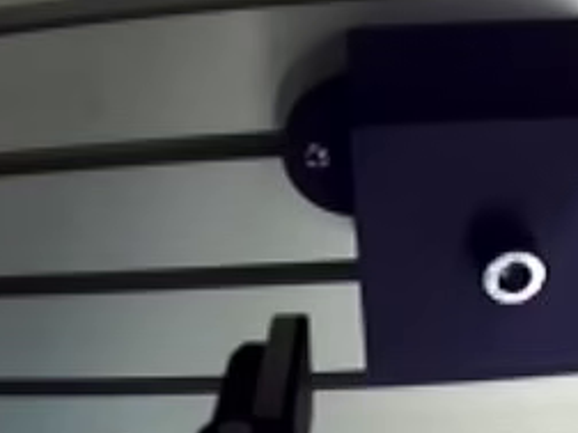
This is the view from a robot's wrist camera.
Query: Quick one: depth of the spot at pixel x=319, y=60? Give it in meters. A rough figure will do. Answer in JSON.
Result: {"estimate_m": 0.26}
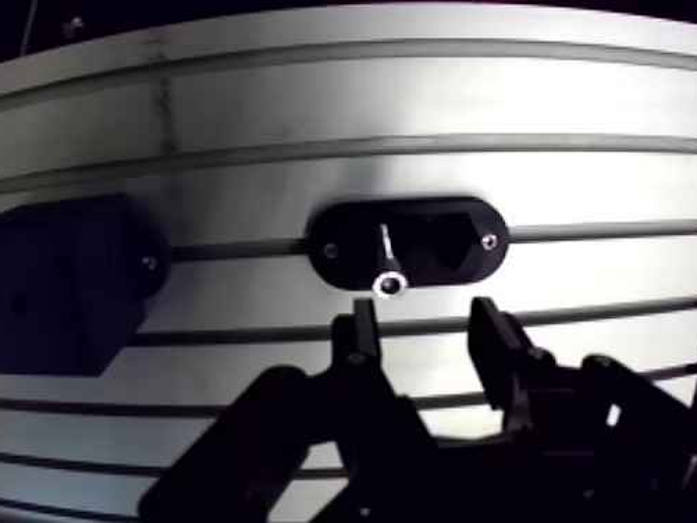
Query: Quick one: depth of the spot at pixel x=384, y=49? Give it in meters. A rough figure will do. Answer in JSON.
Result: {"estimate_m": 0.26}
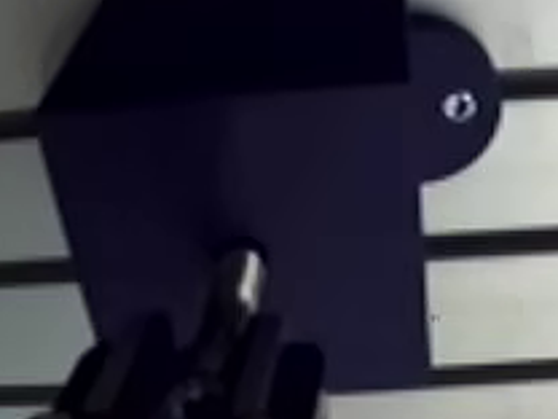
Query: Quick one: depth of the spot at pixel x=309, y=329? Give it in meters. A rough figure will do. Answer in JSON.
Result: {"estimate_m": 0.22}
